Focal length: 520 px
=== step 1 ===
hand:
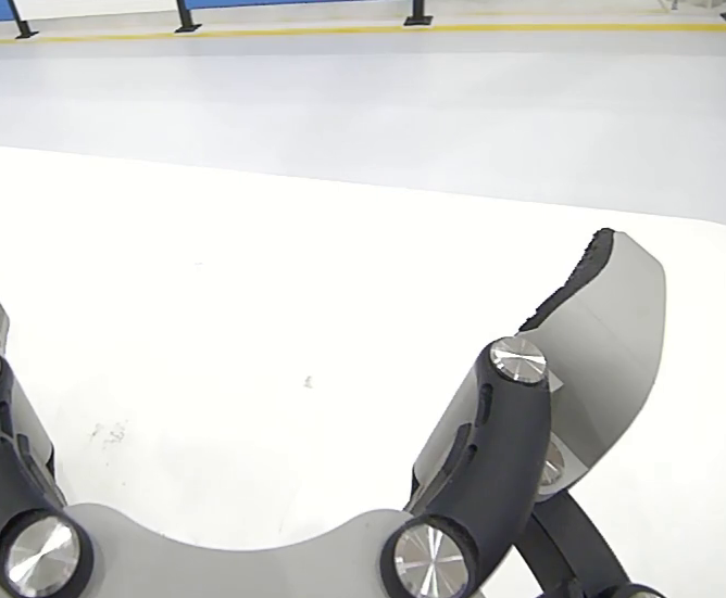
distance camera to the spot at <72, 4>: 290 cm
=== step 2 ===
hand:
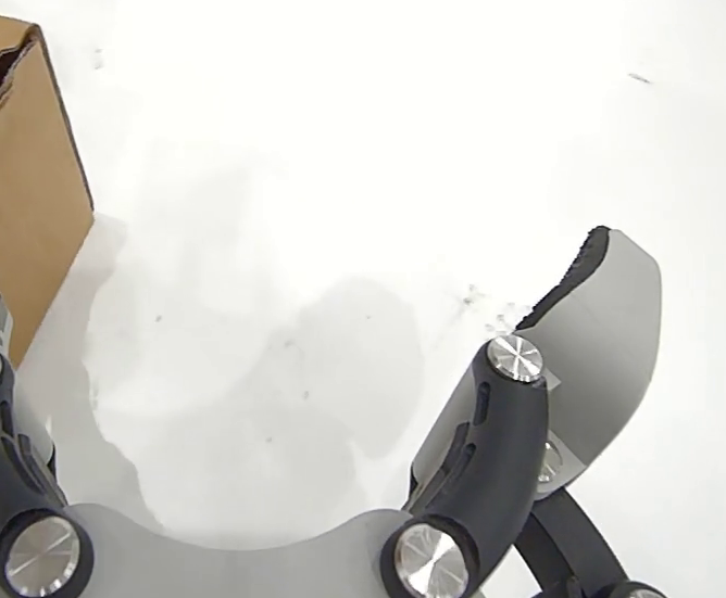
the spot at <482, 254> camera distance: 21 cm
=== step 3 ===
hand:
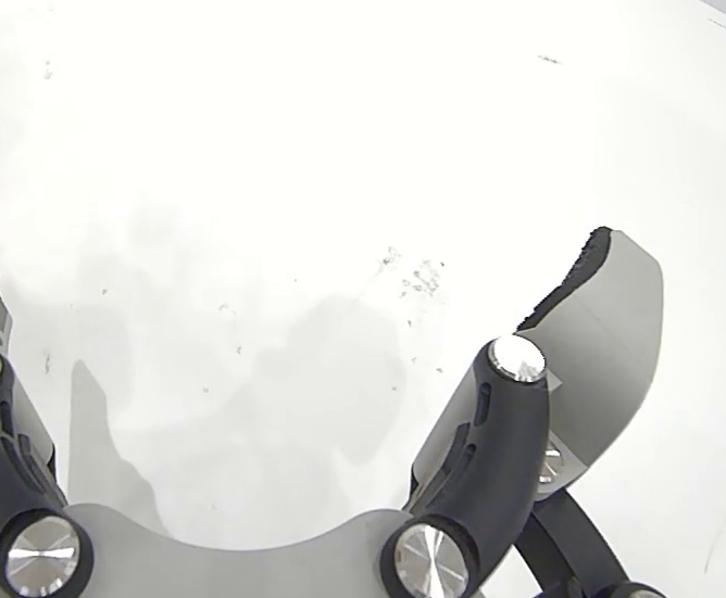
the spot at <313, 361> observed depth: 19 cm
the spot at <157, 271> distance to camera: 19 cm
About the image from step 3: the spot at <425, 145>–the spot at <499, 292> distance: 7 cm
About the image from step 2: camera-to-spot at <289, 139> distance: 21 cm
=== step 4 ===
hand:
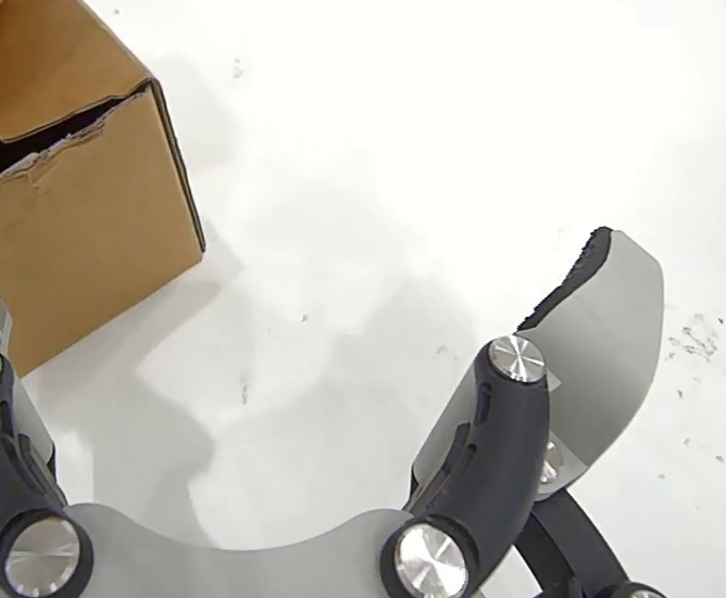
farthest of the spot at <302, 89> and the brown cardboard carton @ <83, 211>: the spot at <302, 89>
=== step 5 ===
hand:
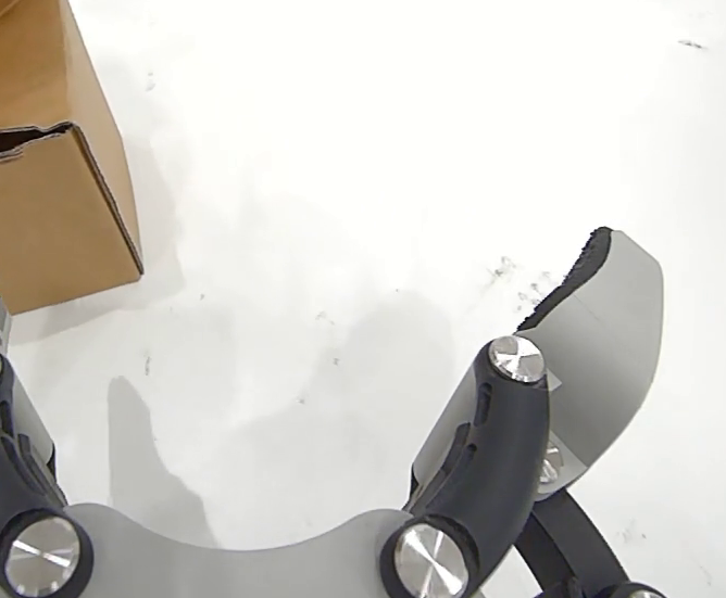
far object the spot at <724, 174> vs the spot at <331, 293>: the spot at <724, 174>
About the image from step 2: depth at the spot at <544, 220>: 22 cm
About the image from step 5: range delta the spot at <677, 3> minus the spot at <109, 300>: 9 cm
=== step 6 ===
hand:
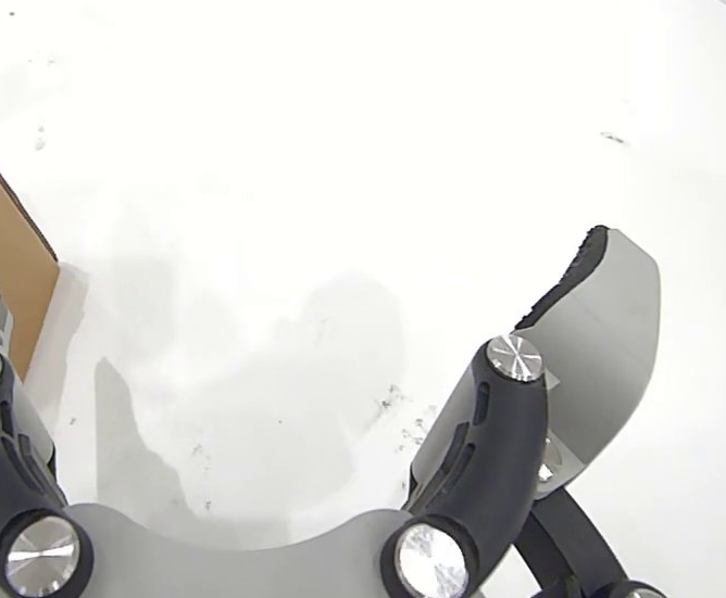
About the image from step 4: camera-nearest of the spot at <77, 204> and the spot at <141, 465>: the spot at <77, 204>
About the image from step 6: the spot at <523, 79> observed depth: 26 cm
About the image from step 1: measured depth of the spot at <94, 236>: 48 cm
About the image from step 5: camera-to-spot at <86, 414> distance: 17 cm
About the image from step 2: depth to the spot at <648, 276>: 10 cm
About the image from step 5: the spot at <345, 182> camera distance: 21 cm
